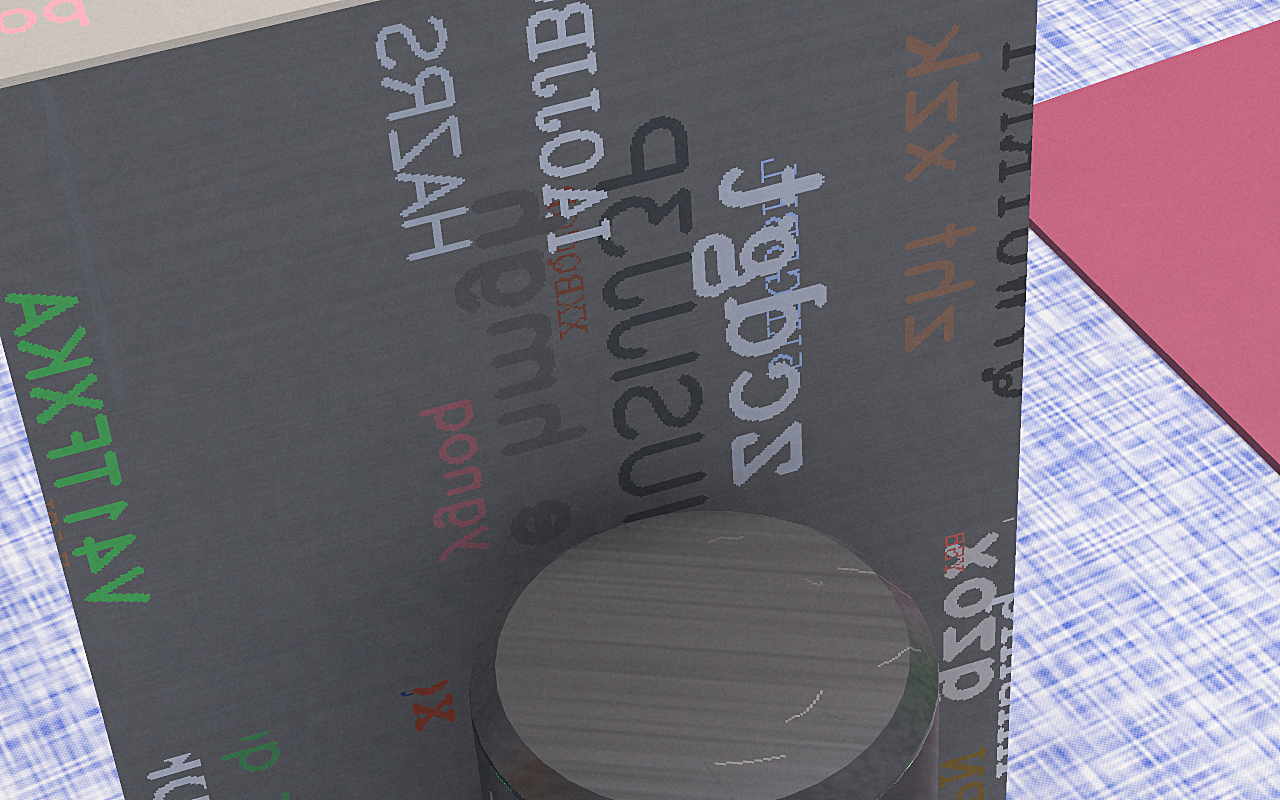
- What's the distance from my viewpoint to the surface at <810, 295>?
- Maybe 418 mm.
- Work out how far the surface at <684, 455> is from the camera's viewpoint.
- 430 mm or so.
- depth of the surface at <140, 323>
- 381 mm or so.
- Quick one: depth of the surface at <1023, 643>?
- It's 560 mm away.
